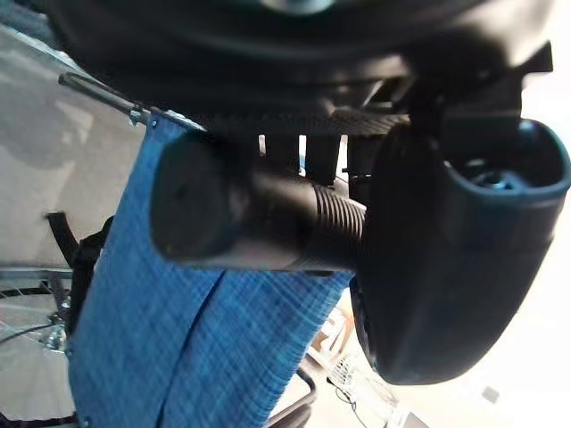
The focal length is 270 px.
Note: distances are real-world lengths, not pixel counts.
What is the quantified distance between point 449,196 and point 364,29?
0.035m

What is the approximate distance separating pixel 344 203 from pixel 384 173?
2.3 centimetres

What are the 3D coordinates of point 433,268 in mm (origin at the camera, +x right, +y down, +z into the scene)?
(31, 11, 62)

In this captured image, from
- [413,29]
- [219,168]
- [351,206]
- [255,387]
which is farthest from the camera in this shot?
[255,387]

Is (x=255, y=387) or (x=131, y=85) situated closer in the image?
(x=131, y=85)

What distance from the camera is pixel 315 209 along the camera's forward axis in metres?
0.080

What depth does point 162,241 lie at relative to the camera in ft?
0.223

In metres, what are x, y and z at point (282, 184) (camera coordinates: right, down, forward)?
(-0.004, -0.010, 0.071)

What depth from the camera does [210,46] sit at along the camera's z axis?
0.040 metres

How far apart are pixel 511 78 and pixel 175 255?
0.080m

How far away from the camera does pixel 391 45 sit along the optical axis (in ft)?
0.137

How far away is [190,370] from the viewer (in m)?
0.261

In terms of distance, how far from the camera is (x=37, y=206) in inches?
26.13

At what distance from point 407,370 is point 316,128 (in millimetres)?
76

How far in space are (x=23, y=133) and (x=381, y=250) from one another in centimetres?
84.5

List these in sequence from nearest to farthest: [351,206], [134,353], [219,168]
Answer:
[219,168], [351,206], [134,353]

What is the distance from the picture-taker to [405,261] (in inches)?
2.69

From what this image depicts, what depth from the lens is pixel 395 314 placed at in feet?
0.248

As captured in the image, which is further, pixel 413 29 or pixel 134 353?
pixel 134 353

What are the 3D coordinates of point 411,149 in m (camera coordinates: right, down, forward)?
(0.026, -0.017, 0.062)

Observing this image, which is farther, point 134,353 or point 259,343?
point 134,353

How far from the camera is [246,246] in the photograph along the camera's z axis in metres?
0.064

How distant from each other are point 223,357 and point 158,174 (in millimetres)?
220
